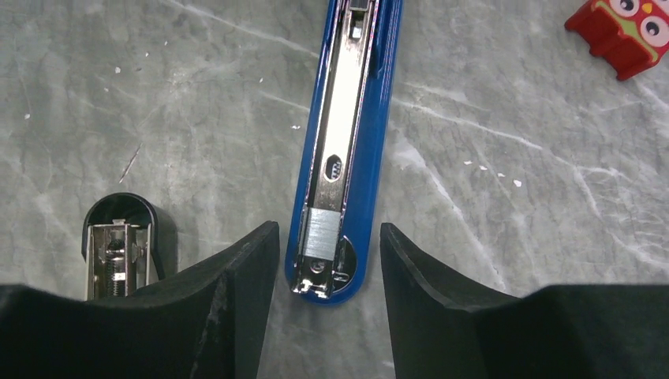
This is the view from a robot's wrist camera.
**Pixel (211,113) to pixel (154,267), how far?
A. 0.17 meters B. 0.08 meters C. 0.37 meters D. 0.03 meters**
B. 0.08 meters

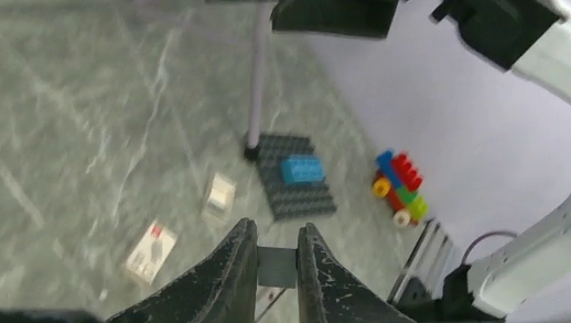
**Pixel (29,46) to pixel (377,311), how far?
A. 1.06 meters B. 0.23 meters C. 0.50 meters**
C. 0.50 meters

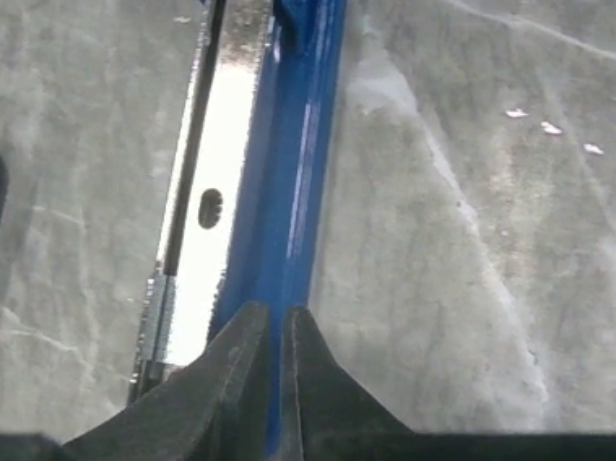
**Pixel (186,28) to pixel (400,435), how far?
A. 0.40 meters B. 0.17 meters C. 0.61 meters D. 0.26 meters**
B. 0.17 meters

